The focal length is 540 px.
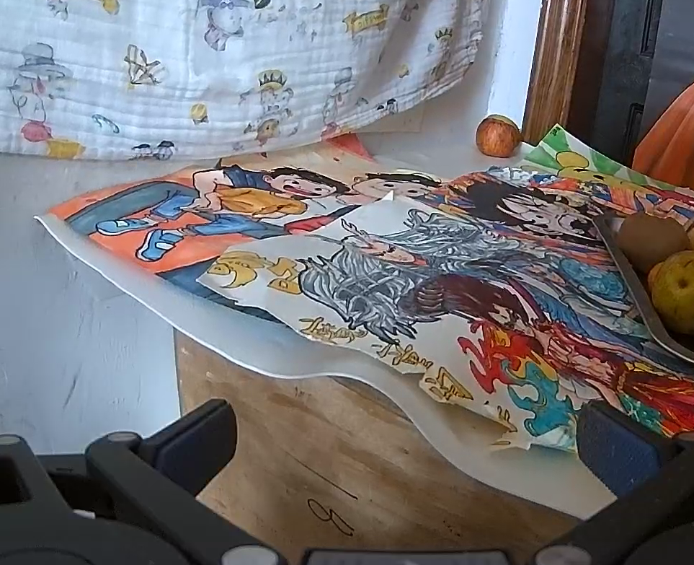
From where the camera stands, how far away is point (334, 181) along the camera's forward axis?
20.21 inches

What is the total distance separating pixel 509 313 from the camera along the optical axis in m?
0.263

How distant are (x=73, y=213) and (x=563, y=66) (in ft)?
2.452

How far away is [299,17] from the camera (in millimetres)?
433

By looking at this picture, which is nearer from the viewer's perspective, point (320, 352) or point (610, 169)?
point (320, 352)

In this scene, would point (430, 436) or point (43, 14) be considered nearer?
point (430, 436)

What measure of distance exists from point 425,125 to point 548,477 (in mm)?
629

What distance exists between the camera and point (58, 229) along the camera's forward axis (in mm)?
320

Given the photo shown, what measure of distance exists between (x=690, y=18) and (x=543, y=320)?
0.899 metres

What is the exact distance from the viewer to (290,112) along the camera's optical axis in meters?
0.474

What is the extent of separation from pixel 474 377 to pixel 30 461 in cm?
16.9

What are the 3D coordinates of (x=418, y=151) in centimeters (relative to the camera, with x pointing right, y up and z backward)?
(9.4, 17.6, -70.4)

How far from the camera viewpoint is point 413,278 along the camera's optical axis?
307 mm

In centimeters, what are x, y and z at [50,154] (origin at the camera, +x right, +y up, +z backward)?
(-21.0, 8.7, -32.6)

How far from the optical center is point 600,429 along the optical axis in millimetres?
114

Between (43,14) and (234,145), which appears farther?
(234,145)

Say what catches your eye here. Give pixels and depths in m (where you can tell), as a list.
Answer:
- small red apple (498, 136): 0.745 m
- wooden table (316, 460)

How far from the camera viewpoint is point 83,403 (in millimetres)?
427
